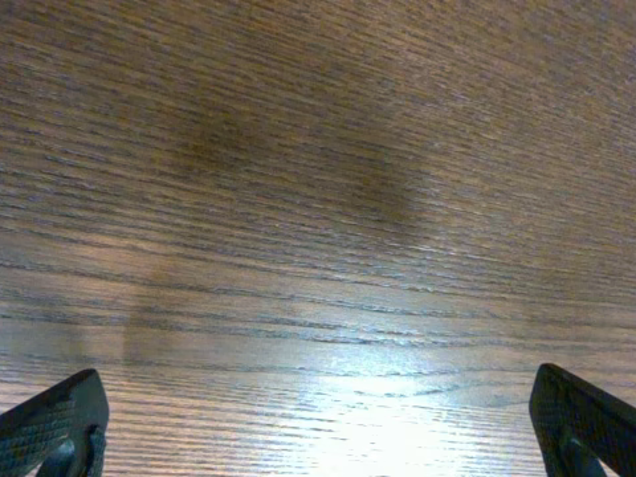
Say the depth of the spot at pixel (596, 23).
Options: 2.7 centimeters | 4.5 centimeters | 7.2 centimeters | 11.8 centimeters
11.8 centimeters
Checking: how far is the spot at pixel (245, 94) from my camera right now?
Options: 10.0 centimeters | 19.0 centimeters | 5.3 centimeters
10.0 centimeters
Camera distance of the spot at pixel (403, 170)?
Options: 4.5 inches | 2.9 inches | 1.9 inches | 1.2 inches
4.5 inches
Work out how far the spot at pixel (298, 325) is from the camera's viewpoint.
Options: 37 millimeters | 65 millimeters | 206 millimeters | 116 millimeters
116 millimeters
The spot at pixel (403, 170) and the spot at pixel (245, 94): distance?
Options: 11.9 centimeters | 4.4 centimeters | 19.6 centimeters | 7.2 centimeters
4.4 centimeters
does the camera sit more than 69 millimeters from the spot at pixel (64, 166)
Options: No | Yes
Yes
